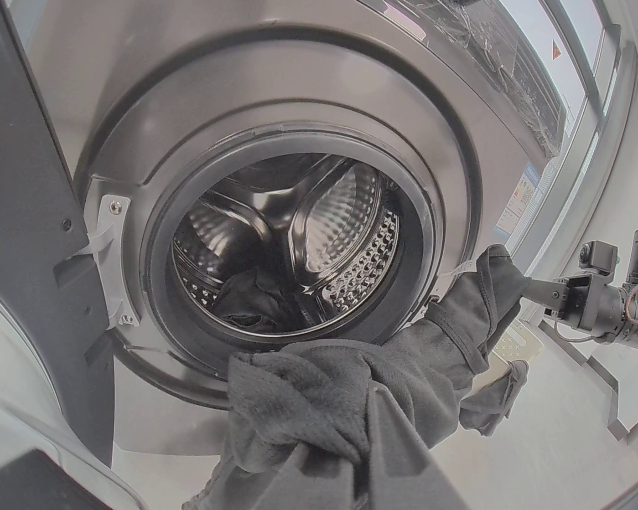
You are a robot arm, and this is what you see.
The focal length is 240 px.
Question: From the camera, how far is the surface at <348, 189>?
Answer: 53.8 cm

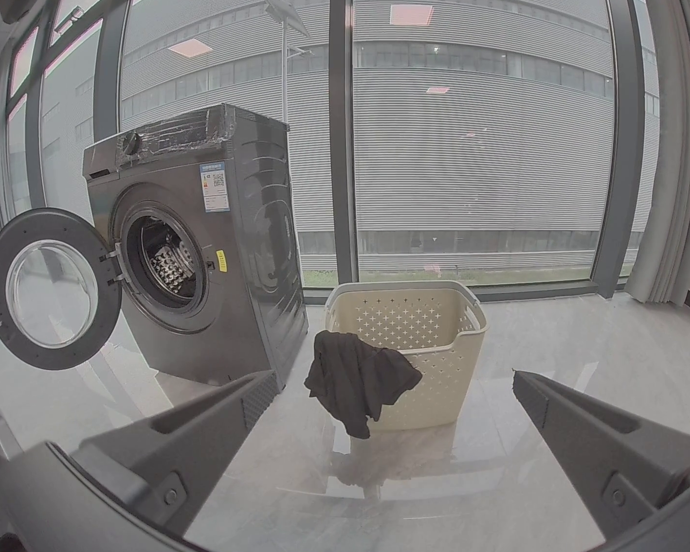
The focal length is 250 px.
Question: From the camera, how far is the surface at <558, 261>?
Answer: 109.5 cm

